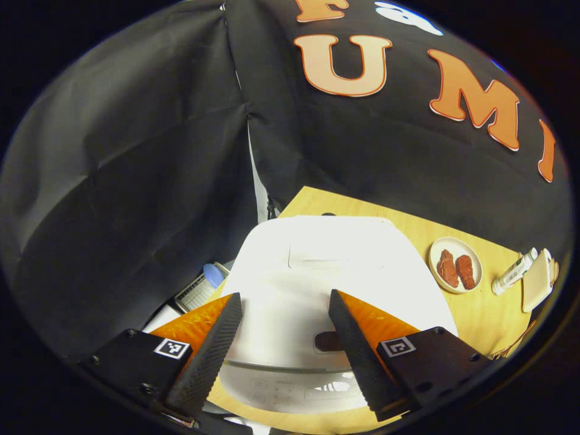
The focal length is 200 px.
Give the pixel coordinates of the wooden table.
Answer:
(476, 314)

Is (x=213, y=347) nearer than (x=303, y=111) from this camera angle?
Yes

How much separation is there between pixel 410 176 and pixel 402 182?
1.65 inches

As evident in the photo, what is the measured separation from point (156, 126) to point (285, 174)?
2.054 ft

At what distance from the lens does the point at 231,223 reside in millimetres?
982

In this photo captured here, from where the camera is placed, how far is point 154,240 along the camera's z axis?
0.581 m

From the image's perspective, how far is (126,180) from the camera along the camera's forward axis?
1.337 ft

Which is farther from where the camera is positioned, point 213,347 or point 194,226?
point 194,226

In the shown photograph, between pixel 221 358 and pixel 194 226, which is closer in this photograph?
pixel 221 358

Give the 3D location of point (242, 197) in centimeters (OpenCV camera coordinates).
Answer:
(-24.6, -12.0, 97.6)

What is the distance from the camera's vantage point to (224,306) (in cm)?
12.3

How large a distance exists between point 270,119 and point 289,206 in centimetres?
43.0

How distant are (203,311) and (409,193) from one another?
693 mm

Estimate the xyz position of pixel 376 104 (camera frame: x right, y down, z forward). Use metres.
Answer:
(0.267, -0.393, 0.453)

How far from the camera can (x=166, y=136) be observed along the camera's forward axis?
47.2 cm

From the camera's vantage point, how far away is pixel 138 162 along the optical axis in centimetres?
42.3

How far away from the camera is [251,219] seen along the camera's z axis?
1148mm

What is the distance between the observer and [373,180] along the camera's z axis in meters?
0.657
